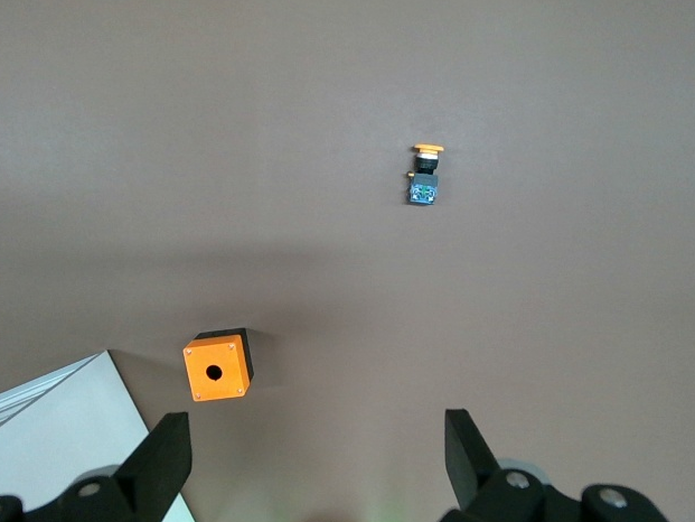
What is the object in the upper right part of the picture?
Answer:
It is a push button with a yellow-orange cap and a blue base.
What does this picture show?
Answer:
A plain grey-brown surface with a few small objects on it, including an orange one with a dark hole, and black gripper fingers at the bottom edge.
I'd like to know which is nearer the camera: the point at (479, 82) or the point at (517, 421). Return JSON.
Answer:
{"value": "point at (479, 82)"}
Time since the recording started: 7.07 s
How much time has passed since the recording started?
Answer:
7.07 s have passed since the recording started.
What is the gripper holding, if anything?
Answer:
Nothing, it's empty.
